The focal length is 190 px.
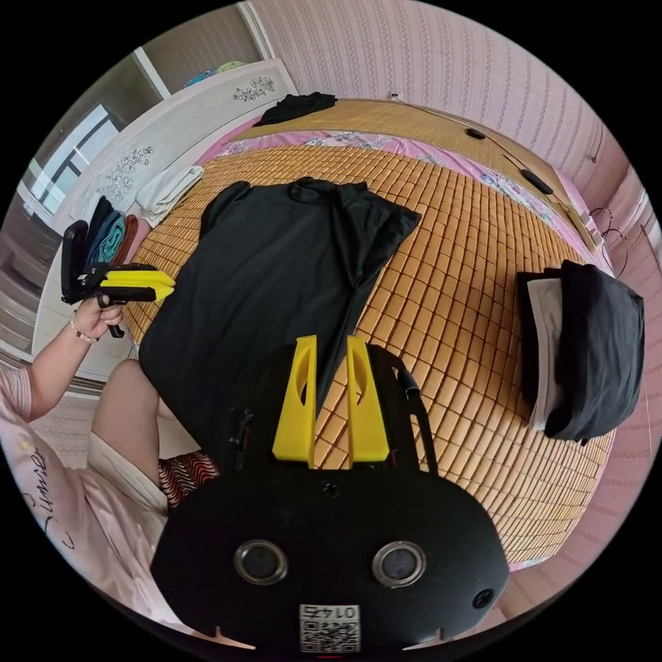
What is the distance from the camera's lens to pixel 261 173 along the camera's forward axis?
0.400 metres

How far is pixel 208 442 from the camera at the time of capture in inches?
9.18

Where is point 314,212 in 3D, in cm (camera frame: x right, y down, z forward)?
(-3.1, -23.0, 31.2)

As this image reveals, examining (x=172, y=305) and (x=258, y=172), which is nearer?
(x=172, y=305)

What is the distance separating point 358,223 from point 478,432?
0.342m

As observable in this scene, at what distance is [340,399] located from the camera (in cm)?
22.3

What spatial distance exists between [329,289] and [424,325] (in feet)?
0.450

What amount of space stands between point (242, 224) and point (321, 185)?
18.2cm

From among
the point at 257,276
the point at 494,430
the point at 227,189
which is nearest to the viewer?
the point at 494,430

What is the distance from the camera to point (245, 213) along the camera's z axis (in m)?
0.338

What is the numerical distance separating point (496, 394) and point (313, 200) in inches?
17.36

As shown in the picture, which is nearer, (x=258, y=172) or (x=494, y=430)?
(x=494, y=430)

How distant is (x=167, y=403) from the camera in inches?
10.63

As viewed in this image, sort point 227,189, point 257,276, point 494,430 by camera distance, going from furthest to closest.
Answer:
point 227,189, point 257,276, point 494,430

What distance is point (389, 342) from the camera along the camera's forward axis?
231 mm

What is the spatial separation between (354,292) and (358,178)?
11.44 inches

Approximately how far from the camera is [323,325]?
250 mm

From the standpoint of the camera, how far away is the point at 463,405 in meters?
0.196

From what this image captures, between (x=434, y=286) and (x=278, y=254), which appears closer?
(x=434, y=286)

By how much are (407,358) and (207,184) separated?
78.8 cm

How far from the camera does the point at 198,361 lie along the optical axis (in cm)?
26.9

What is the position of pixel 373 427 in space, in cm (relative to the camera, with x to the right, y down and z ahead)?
(1.5, 3.3, 6.5)

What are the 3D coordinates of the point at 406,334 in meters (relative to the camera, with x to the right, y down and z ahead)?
(0.094, -0.003, 0.231)
